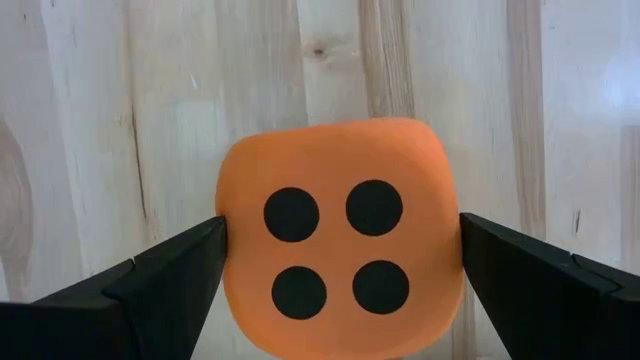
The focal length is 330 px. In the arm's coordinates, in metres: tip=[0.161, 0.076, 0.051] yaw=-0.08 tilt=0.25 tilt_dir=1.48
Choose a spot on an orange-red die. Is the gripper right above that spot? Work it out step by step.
Orange-red die: pixel (340, 265)
Where the gripper would land: (349, 233)
Error right in the picture ≈ -0.004 m
Error up in the picture ≈ -0.005 m
Picture right, in the arm's axes = (cos(yaw), sin(yaw)) = (cos(-0.08), sin(-0.08)) = (0.997, -0.080)
Picture up, in the arm's axes = (-sin(yaw), cos(yaw)) = (0.080, 0.997)
Move = error right * picture right + error up * picture up = -0.004 * (0.997, -0.080) + (-0.005) * (0.080, 0.997) = (-0.004, -0.005) m
Target = tip + move = (0.161, 0.076) + (-0.004, -0.005) = (0.157, 0.071) m
Length of the move = sqrt((-0.004)^2 + (-0.005)^2) = 0.006 m
Lined up (within 0.02 m)? 0.006 < 0.02, so yes
